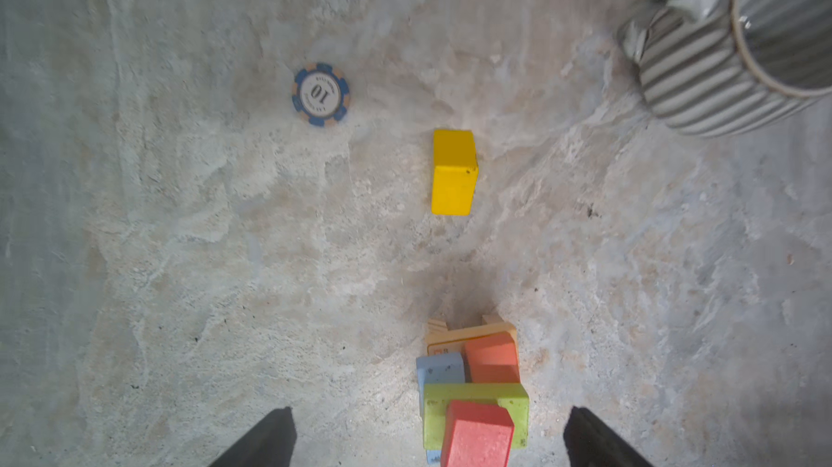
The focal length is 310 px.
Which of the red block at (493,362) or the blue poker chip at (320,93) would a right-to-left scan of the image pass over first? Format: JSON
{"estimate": "the red block"}
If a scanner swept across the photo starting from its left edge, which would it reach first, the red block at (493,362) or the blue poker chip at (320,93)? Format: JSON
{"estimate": "the blue poker chip"}
